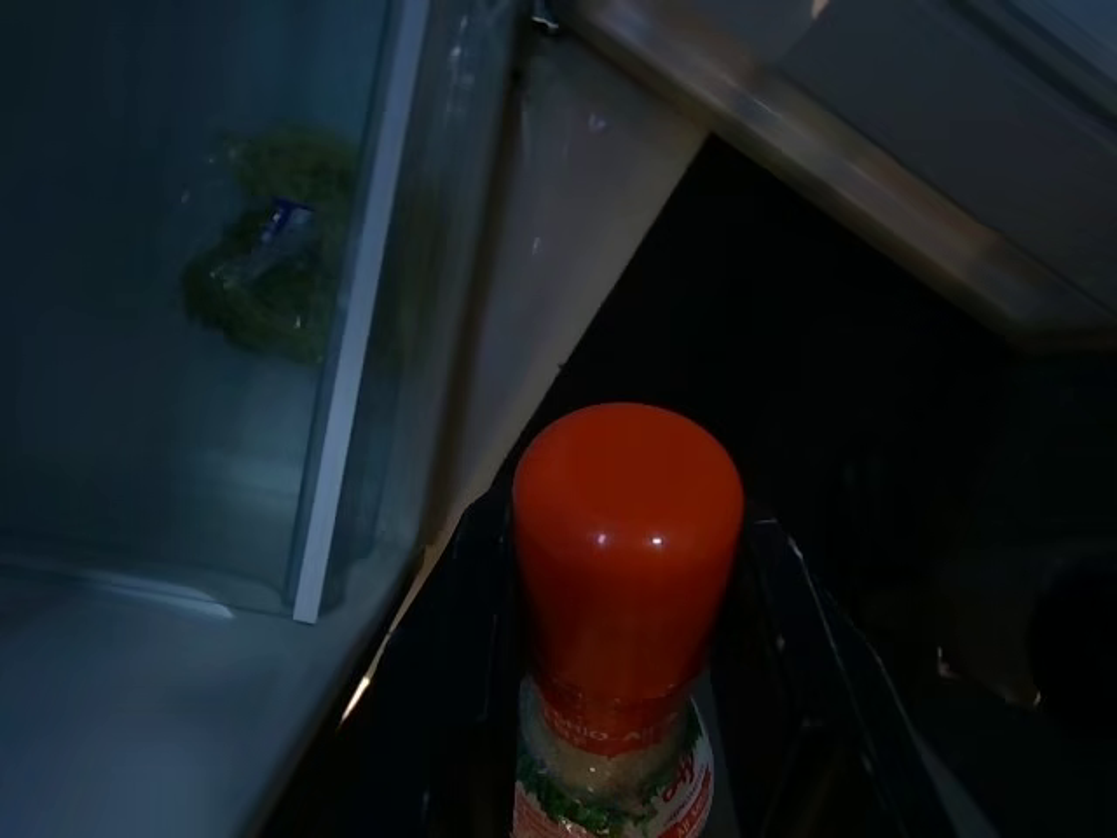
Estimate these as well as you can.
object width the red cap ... 0.02 m
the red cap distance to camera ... 0.07 m
